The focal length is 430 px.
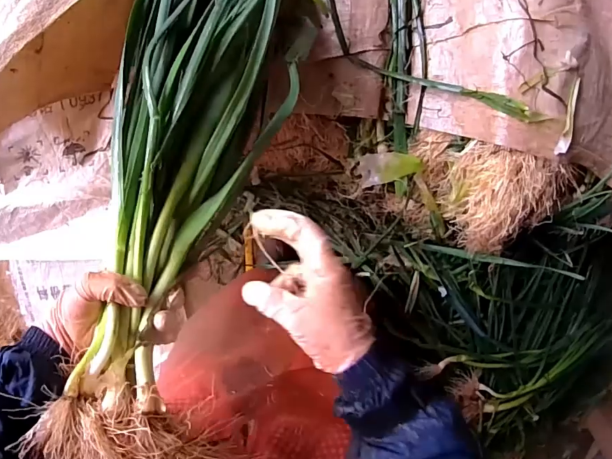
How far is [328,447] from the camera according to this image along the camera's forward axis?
406mm

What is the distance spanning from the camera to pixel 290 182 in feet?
2.401

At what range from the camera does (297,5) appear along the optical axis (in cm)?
51.8

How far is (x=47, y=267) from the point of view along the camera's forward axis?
1.139 metres

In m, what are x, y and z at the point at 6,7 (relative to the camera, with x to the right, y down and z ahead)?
(-0.282, -0.223, 0.301)

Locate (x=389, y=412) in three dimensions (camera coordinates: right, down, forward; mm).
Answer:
(66, 133, 293)

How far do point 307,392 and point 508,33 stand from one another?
47.3 centimetres

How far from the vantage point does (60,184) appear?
0.492m

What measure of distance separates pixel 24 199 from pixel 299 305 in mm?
403

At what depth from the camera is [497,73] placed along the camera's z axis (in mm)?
436

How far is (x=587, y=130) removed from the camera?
0.451m

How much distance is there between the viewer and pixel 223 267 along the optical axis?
1.097m

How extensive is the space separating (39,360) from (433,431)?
30.0 cm

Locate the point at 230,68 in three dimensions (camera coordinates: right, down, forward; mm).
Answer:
(-66, -149, 373)

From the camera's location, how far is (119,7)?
0.377 m
